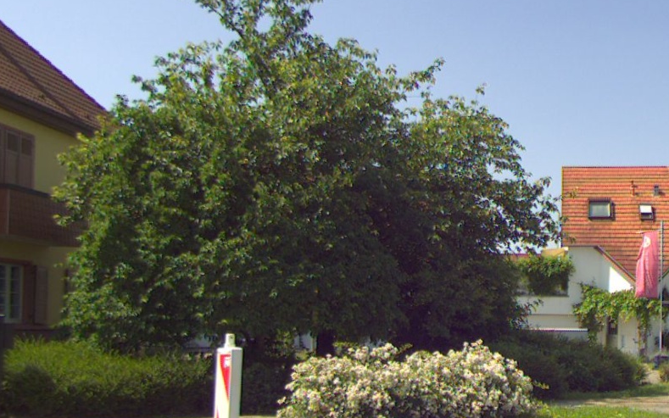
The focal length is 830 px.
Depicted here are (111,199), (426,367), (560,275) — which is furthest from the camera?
(560,275)

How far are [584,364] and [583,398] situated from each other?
17.4ft

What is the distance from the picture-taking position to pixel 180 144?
1588 centimetres

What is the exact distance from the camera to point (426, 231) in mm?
16056

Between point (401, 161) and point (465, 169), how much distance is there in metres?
2.60

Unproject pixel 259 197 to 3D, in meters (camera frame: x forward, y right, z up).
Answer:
(14.71, -1.22, 0.18)

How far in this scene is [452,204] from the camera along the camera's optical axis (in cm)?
1725

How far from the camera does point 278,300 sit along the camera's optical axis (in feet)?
47.3

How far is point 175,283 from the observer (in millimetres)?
14853

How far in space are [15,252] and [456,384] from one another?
47.4 feet

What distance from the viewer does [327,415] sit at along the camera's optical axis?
11.2 m

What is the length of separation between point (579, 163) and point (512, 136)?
26331 millimetres

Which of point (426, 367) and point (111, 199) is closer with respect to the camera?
point (426, 367)

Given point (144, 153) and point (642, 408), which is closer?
point (642, 408)

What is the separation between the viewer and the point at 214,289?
1437cm

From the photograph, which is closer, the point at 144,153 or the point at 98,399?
the point at 98,399

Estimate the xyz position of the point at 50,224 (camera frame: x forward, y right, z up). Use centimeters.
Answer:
(2208, -681, -43)

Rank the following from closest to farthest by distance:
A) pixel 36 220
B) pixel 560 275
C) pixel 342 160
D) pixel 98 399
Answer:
pixel 98 399
pixel 342 160
pixel 36 220
pixel 560 275

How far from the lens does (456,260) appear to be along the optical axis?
17.3 meters

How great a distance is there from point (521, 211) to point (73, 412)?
425 inches

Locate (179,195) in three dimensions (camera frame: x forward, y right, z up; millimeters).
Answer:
(15701, -2683, 190)

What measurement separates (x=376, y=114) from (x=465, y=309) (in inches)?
167

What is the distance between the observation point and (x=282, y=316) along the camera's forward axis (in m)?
14.6
